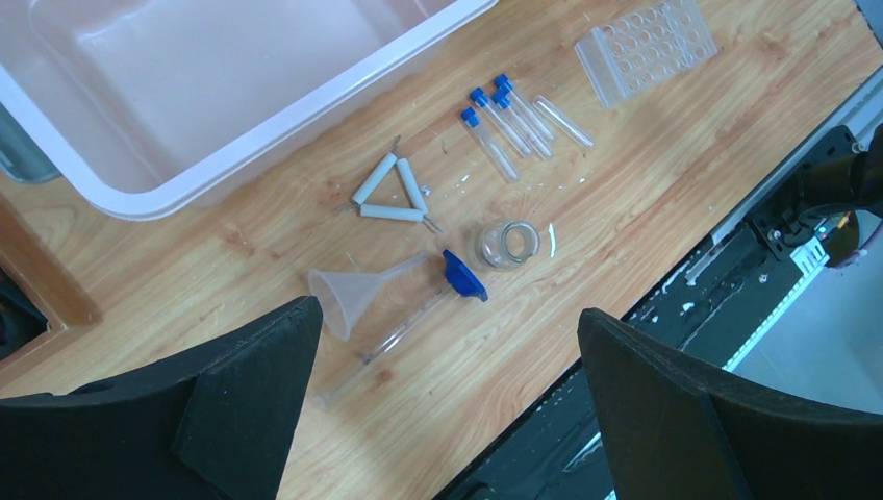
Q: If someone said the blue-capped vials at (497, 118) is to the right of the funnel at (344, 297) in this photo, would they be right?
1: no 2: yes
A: 2
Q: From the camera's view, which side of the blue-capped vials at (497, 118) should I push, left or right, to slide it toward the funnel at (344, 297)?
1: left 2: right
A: 2
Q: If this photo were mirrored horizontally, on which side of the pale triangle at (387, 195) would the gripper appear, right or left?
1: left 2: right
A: 1
